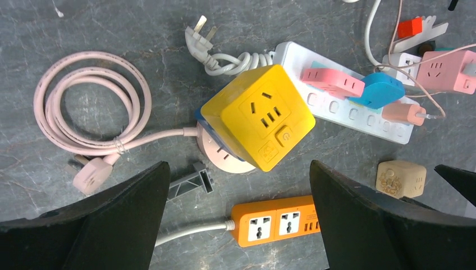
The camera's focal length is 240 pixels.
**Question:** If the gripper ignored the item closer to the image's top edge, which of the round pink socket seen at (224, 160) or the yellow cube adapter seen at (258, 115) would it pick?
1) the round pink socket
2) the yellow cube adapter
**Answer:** 1) the round pink socket

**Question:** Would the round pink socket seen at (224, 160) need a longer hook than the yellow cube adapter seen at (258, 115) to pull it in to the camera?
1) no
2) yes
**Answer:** 2) yes

